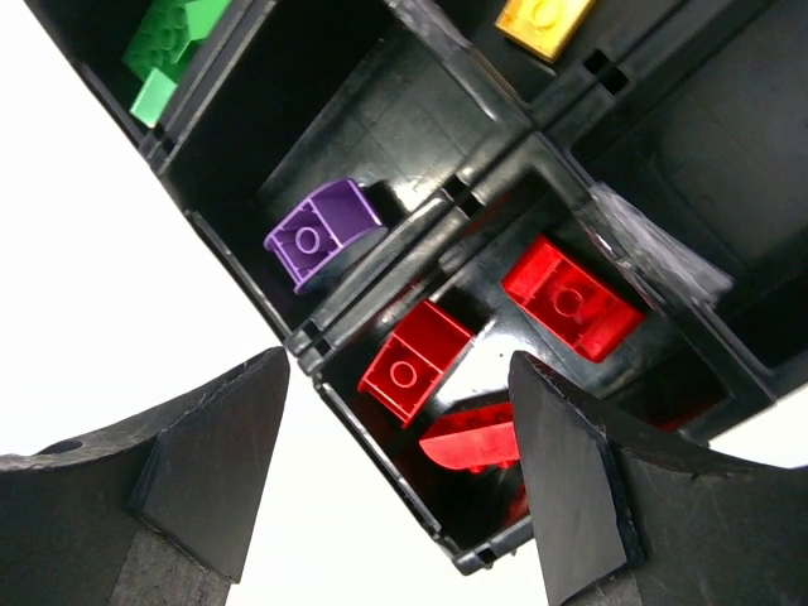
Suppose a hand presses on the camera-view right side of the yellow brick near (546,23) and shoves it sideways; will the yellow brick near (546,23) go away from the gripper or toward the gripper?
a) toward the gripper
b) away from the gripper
a)

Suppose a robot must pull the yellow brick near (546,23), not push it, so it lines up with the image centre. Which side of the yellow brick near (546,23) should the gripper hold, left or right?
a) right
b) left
b)

